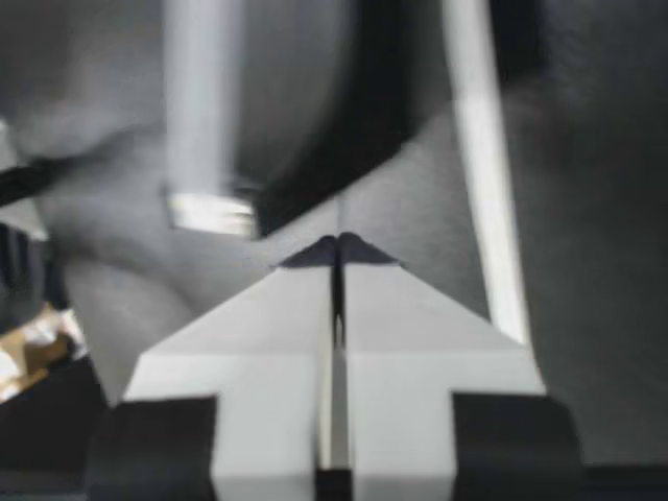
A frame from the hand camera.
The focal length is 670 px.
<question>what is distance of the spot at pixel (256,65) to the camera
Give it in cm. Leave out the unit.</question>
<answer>20.3</answer>
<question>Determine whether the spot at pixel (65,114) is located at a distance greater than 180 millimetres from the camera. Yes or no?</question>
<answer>yes</answer>
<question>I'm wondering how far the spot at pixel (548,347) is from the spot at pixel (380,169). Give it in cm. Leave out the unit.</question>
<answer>6.8</answer>
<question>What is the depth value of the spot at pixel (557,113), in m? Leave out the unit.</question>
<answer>0.149</answer>
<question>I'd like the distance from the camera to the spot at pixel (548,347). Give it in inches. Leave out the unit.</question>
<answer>7.0</answer>
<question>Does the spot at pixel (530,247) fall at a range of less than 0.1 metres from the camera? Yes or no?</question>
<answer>no</answer>
